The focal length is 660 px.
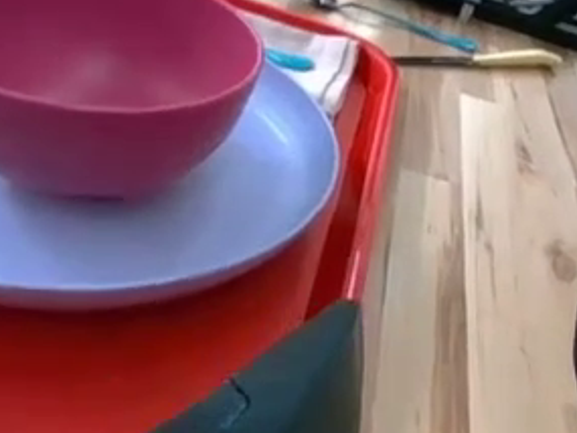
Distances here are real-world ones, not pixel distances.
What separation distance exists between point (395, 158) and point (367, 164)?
55mm

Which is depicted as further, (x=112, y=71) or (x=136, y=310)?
(x=112, y=71)

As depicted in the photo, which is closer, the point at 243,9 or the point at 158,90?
the point at 158,90

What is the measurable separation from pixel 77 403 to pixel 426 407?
13.8 centimetres

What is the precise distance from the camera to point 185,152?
29.3 centimetres

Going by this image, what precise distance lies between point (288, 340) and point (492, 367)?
0.244 m

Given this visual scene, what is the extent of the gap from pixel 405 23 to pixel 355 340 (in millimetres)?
592

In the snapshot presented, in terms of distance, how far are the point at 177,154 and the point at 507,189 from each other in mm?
247

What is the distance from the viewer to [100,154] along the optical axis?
0.898 feet

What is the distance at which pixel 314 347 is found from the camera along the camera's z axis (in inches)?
3.45

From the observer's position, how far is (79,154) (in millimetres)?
273

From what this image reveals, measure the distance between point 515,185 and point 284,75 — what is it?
0.579 feet

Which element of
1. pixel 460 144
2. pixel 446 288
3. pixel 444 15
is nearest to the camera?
pixel 446 288

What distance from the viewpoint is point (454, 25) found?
26.32 inches

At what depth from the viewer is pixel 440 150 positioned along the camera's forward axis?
461mm

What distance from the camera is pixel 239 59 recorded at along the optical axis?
1.095ft

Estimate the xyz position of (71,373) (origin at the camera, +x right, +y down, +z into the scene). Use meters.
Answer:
(-0.079, 0.059, 0.266)

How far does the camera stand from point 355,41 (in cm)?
51.2

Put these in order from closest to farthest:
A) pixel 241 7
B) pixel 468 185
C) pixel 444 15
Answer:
pixel 468 185
pixel 241 7
pixel 444 15

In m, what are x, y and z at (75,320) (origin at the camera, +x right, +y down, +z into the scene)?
(-0.083, 0.042, 0.285)

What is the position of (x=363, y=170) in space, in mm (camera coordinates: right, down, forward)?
(45, -27, 389)

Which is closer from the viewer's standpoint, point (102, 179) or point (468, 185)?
point (102, 179)

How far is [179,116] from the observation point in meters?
0.270
